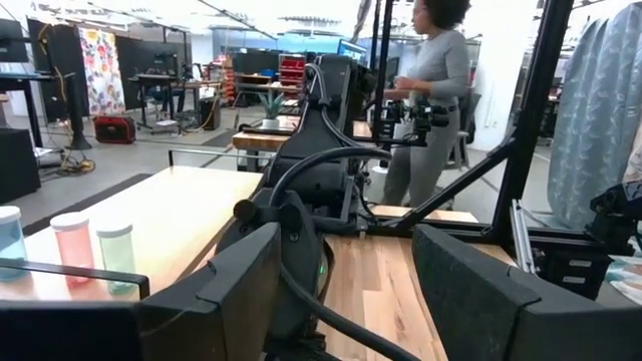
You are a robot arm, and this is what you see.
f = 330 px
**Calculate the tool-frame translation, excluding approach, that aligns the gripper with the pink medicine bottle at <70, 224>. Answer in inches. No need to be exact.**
It's 9in left and 3in down in the gripper's frame.

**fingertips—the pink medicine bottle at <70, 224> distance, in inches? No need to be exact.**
My estimate: 11in.

